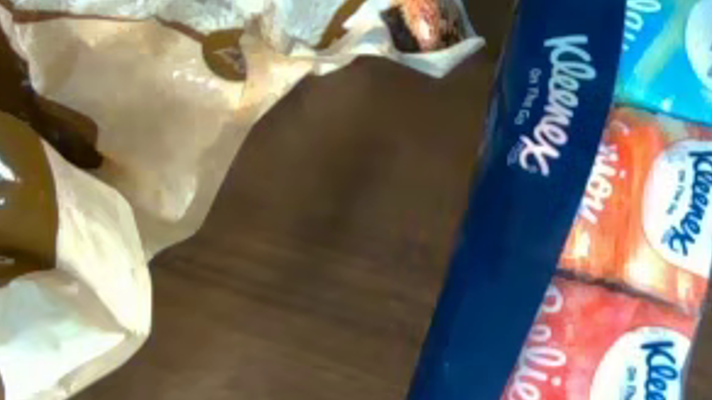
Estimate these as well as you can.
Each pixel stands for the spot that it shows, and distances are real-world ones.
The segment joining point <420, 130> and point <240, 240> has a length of 7.4 centimeters.
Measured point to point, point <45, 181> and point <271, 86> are 8.6 centimeters apart.
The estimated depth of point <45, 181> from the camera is 22.3 centimeters.
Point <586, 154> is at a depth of 20.8 centimeters.
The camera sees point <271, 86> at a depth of 27.8 centimeters.
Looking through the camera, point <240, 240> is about 27.1 centimeters away.
